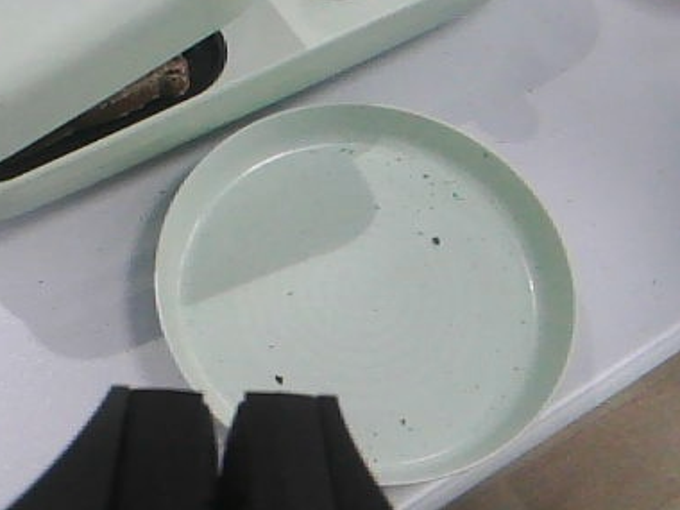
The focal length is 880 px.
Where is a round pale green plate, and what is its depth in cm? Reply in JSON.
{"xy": [353, 251], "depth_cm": 40.9}
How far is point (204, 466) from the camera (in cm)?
9.8
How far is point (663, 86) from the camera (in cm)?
46.3
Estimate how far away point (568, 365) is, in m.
0.370
